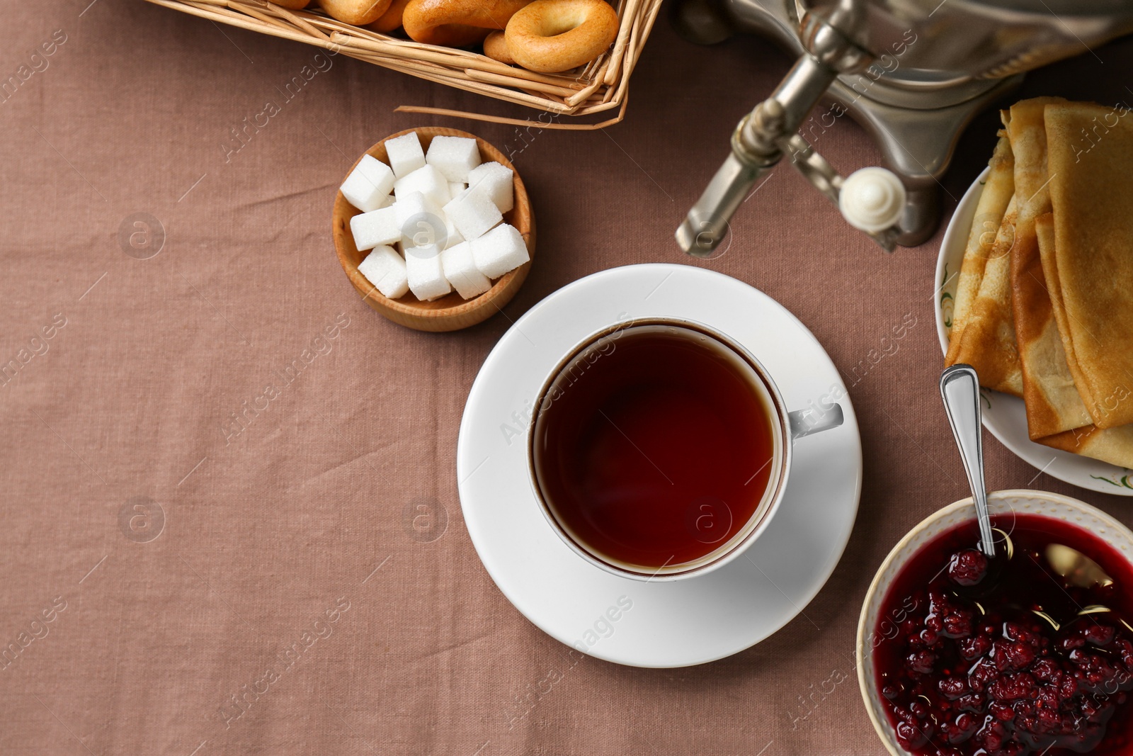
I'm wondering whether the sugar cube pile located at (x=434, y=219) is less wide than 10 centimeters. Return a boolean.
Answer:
true
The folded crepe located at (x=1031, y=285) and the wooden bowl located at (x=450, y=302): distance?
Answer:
22 centimeters
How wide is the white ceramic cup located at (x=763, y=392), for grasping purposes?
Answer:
9 centimeters
